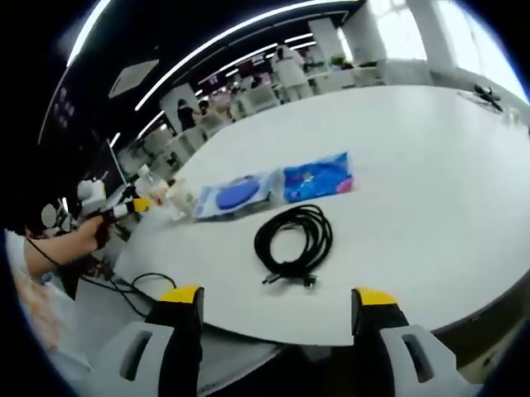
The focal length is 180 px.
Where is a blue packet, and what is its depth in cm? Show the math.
Position in the image: (325, 177)
Opposite edges: (284, 185), (349, 171)
Size in the image = √((349 - 284)² + (185 - 171)²) = 66 px
Real size ≈ 12.1 cm
Depth = focal length × real size / size in the image = 180 × 12.1 / 66 = 33.0 cm
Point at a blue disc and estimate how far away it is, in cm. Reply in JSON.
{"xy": [233, 196], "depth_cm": 37.1}
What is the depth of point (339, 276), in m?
0.182
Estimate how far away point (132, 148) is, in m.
3.503
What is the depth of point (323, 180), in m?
0.301
